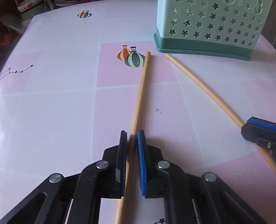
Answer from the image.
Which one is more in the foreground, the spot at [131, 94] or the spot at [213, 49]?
spot at [131, 94]

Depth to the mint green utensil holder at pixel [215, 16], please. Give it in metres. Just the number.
0.155

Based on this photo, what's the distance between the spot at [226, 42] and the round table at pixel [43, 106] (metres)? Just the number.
0.273

